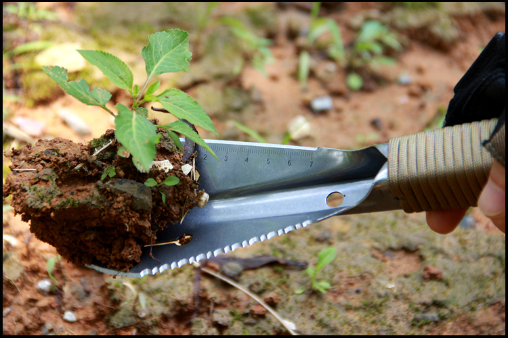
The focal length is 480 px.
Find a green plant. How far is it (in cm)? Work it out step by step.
Pixel: (136, 115)
Edges: (43, 67), (216, 133)
Apparent span = √((216 - 43)² + (133 - 67)²) = 185 px
Actual span ≈ 8.3 cm
Depth = focal length × actual span / apparent span = 480 × 8.3 / 185 = 21.5 cm
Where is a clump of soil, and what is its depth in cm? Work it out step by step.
Pixel: (95, 199)
Edges: (3, 187), (194, 206)
Apparent span = √((194 - 3)² + (206 - 187)²) = 192 px
Actual span ≈ 9.2 cm
Depth = focal length × actual span / apparent span = 480 × 9.2 / 192 = 23.0 cm
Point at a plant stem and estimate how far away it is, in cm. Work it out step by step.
Pixel: (250, 294)
Edges: (195, 263), (297, 334)
Apparent span = √((297 - 195)² + (334 - 263)²) = 124 px
Actual span ≈ 7.0 cm
Depth = focal length × actual span / apparent span = 480 × 7.0 / 124 = 27.1 cm
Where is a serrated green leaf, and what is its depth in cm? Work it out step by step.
Pixel: (78, 87)
Edges: (43, 67), (106, 103)
Apparent span = √((106 - 43)² + (103 - 67)²) = 73 px
Actual span ≈ 3.2 cm
Depth = focal length × actual span / apparent span = 480 × 3.2 / 73 = 21.0 cm
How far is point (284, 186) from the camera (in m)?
0.26
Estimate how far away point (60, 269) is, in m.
0.28
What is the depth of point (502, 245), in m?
0.31
